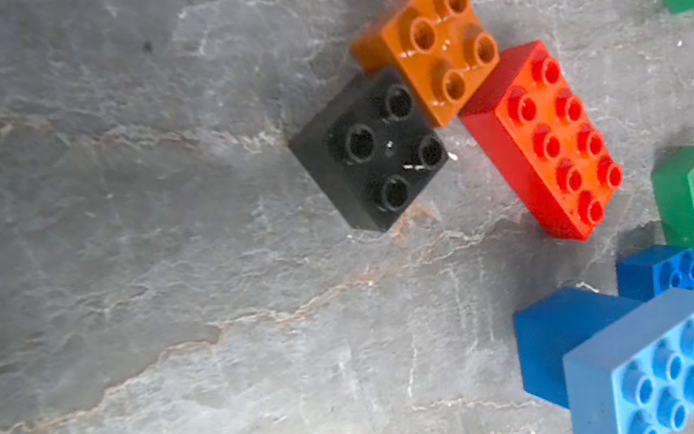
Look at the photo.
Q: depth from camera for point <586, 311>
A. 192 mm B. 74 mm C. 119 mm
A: A
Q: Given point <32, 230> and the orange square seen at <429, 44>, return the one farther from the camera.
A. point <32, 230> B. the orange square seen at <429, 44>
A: B
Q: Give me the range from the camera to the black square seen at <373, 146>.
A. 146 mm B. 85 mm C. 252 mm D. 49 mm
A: A
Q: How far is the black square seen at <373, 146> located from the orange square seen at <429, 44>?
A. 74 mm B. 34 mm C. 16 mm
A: B
